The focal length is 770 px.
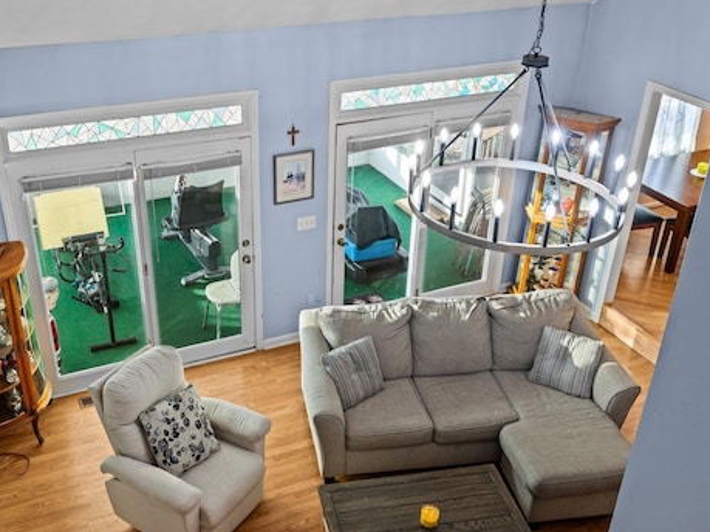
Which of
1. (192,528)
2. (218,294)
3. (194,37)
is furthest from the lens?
(218,294)

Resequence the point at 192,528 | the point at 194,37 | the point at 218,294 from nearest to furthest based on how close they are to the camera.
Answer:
the point at 192,528 → the point at 194,37 → the point at 218,294

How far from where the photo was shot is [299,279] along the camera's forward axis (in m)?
6.63

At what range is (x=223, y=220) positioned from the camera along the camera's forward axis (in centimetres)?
610

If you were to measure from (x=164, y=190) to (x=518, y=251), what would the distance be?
3358 mm

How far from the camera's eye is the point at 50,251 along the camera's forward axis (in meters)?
5.68

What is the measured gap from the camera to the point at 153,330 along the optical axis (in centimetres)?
614

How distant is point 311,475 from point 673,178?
16.3 feet

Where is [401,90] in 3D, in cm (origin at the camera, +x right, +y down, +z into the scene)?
(37, -143, 627)

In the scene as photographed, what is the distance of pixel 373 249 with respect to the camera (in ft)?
23.1

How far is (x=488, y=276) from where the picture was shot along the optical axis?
7.58 m

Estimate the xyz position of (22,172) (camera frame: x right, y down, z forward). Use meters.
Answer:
(-2.27, -0.64, 5.12)

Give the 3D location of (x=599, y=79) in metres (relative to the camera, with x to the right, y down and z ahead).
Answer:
(2.10, -1.61, 6.76)

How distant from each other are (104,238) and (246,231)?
1124 millimetres

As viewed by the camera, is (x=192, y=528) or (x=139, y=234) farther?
(x=139, y=234)

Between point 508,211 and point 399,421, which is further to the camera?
point 508,211

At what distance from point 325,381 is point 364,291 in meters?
2.04

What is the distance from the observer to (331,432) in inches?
198

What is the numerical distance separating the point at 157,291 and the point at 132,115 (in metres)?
1.51

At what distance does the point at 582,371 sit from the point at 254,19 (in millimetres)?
3380

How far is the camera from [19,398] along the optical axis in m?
5.29

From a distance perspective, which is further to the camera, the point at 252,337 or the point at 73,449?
the point at 252,337

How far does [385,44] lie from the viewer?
6.00 metres
